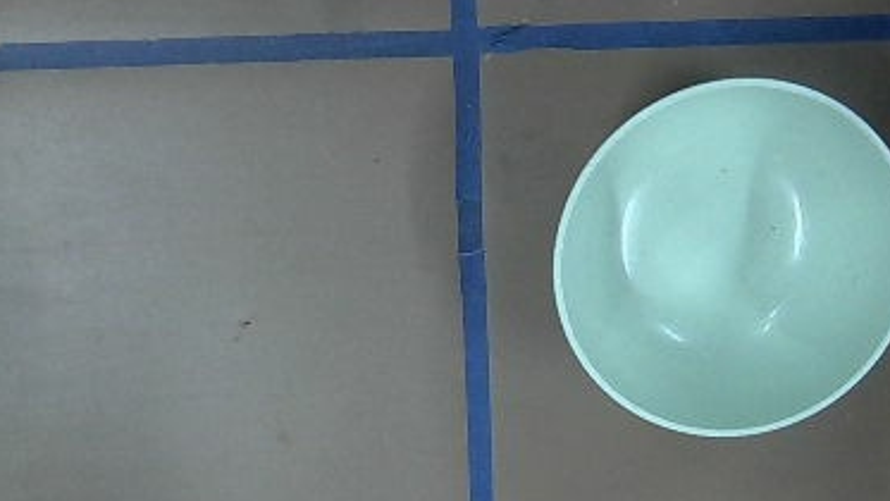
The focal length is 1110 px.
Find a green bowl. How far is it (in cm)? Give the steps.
Pixel: (733, 263)
Opposite edges: (736, 79), (736, 435)
Size in the image = 435 - 79 = 356 px
Physical size ≈ 13.4 cm
Distance = focal length * physical size / size in the image = 1110 * 13.4 / 356 = 41.8 cm
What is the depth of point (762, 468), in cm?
49.1
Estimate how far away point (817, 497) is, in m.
0.497
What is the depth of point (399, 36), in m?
0.428
